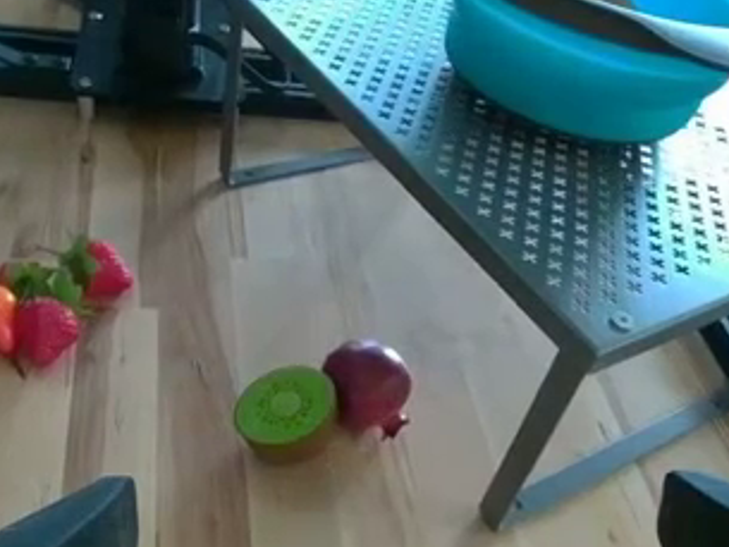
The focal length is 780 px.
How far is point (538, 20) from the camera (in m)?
0.33
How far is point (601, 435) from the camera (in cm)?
44.8
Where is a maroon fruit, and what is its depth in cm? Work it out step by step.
Position in the image: (374, 385)
Edges: (368, 340), (368, 431)
Apparent size = 431 − 340 = 91 px
Actual size ≈ 4.7 cm
Depth = focal length × actual size / apparent size = 780 × 4.7 / 91 = 40.3 cm
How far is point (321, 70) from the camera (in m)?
0.40
